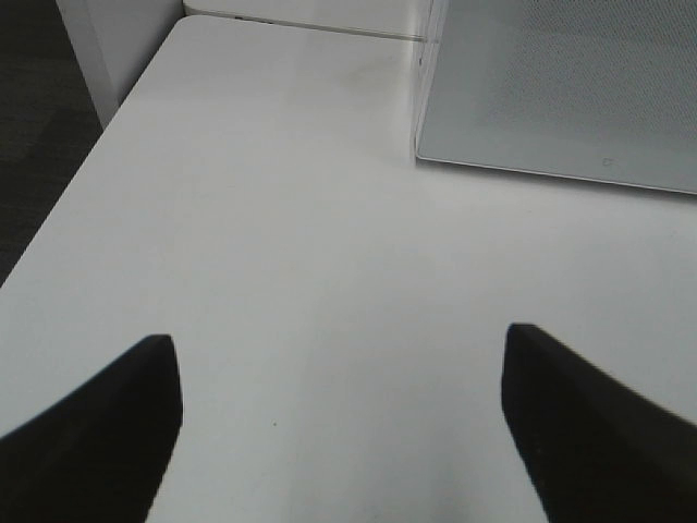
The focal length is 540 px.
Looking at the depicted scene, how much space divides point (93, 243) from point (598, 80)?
437 mm

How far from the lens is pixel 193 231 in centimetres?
47.1

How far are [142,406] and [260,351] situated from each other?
30.2 centimetres

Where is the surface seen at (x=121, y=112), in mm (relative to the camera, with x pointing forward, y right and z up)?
(578, -240, 133)

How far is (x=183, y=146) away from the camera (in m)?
0.545

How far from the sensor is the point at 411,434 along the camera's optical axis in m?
0.360

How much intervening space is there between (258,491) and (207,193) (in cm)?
27.1

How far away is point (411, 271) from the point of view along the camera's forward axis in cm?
45.1

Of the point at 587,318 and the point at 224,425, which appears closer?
the point at 224,425

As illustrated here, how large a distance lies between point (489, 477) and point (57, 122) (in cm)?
182.6

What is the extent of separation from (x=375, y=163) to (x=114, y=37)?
1.023 feet

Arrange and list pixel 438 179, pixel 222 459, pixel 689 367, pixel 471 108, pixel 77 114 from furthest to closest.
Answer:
pixel 77 114 → pixel 438 179 → pixel 471 108 → pixel 689 367 → pixel 222 459

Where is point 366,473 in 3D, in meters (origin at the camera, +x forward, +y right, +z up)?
(0.342, 0.013, -0.149)

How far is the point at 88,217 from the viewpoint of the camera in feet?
1.564

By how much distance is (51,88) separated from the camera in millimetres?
1878

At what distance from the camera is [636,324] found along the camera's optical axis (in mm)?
426

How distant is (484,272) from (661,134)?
19.7 cm

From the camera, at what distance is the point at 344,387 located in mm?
380

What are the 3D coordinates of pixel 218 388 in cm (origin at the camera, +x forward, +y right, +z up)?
(37.5, -8.9, -10.5)

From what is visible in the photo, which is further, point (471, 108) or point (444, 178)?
point (444, 178)

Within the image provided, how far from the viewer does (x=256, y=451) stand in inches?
13.71

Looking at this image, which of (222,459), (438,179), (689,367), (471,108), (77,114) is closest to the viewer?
(222,459)

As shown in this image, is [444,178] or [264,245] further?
[444,178]
